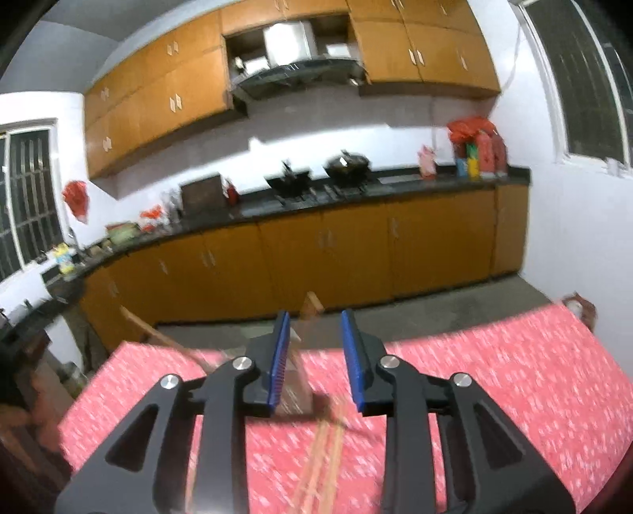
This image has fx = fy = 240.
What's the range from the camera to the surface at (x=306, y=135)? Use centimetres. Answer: The distance between the lens and the surface at (x=306, y=135) is 171.2 centimetres.
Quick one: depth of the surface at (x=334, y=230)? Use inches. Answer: The surface at (x=334, y=230) is at a depth of 54.8 inches.
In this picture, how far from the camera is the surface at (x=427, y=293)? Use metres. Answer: The surface at (x=427, y=293) appears at a camera distance of 1.618 metres.
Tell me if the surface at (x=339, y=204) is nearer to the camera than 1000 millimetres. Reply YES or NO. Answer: NO
